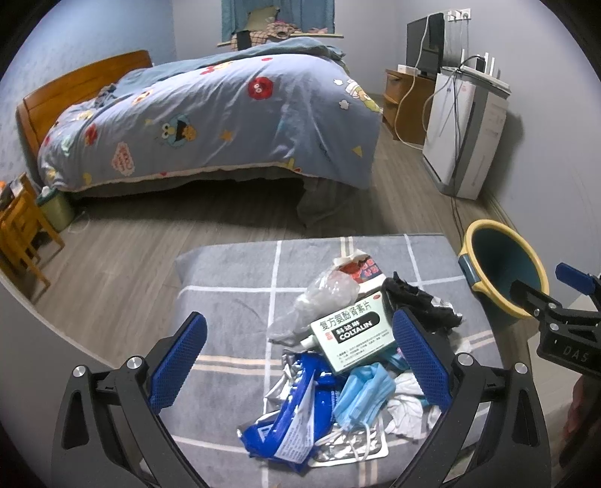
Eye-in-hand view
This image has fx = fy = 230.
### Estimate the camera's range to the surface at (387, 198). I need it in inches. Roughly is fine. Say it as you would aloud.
thirty-six inches

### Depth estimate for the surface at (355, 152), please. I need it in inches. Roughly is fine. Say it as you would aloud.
twenty-four inches

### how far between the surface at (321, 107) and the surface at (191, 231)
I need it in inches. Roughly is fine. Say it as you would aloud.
twenty-four inches

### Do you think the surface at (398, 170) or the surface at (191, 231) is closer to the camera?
the surface at (191, 231)

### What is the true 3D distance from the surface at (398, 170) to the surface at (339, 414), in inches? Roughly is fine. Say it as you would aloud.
forty-five inches

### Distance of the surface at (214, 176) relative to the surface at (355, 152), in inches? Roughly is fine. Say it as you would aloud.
nineteen inches

